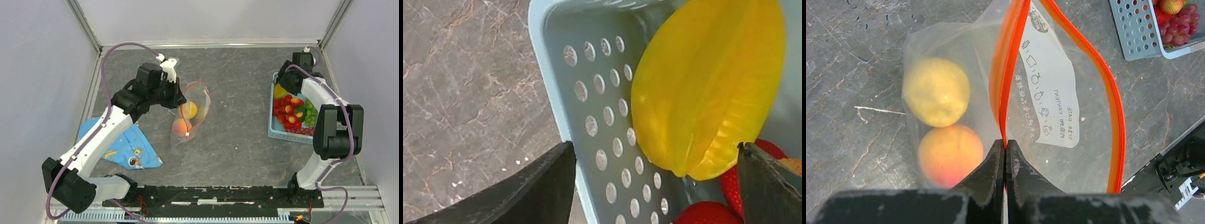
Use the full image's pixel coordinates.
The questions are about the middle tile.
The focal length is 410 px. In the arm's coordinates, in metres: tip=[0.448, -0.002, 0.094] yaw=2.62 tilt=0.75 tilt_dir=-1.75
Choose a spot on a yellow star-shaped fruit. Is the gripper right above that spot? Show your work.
Yellow star-shaped fruit: at (710, 88)
Going straight down, the gripper lands at: (674, 128)
Gap right in the image ≈ 0.015 m
Gap up in the image ≈ 0.019 m
Image right, in the arm's axes = (cos(yaw), sin(yaw)) = (cos(2.62), sin(2.62)) = (-0.867, 0.498)
Image up, in the arm's axes = (-sin(yaw), cos(yaw)) = (-0.498, -0.867)
Move = gap right · image right + gap up · image up = 0.015 · (-0.867, 0.498) + 0.019 · (-0.498, -0.867) = (-0.022, -0.009) m
Goal = tip + move = (0.448, -0.002) + (-0.022, -0.009) = (0.426, -0.011) m
Length of the move = √((-0.022)² + (-0.009)²) = 0.024 m
Lined up (within 0.02 m)? 0.024 ≥ 0.02, so no
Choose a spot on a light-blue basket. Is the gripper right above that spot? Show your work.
Light-blue basket: at (567, 7)
Going straight down, the gripper lands at: (674, 128)
Gap right in the image ≈ -0.035 m
Gap up in the image ≈ 0.050 m
Image right, in the arm's axes = (cos(yaw), sin(yaw)) = (cos(2.62), sin(2.62)) = (-0.867, 0.498)
Image up, in the arm's axes = (-sin(yaw), cos(yaw)) = (-0.498, -0.867)
Move = gap right · image right + gap up · image up = -0.035 · (-0.867, 0.498) + 0.050 · (-0.498, -0.867) = (0.005, -0.061) m
Goal = tip + move = (0.448, -0.002) + (0.005, -0.061) = (0.453, -0.063) m
Length of the move = √(0.005² + (-0.061)²) = 0.061 m
Lined up (within 0.02 m)? 0.061 ≥ 0.02, so no
